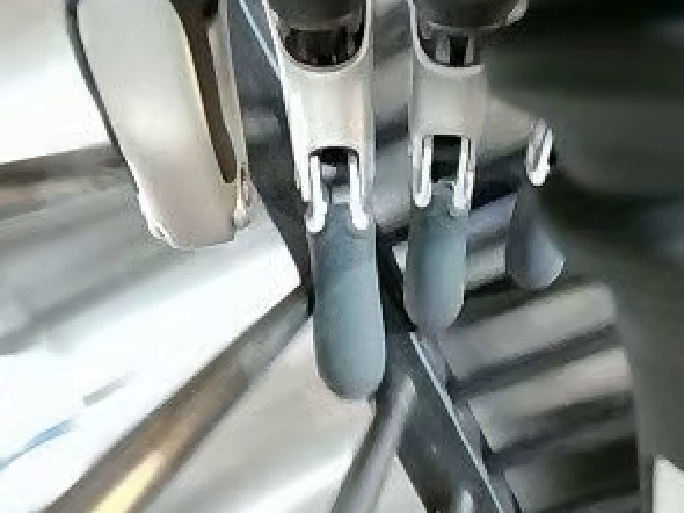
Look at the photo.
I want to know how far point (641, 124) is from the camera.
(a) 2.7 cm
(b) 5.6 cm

b

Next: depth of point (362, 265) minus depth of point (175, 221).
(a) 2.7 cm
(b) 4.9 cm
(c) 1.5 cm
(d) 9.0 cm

b

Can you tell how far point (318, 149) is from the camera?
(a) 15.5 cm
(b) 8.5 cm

a

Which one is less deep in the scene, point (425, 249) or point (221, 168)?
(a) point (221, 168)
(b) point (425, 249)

a

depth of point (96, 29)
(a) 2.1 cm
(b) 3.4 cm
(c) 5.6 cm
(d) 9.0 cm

d

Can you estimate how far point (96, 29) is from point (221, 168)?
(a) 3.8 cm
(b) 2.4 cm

b

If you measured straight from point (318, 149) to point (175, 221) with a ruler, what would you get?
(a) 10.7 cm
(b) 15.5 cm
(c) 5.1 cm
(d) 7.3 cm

c

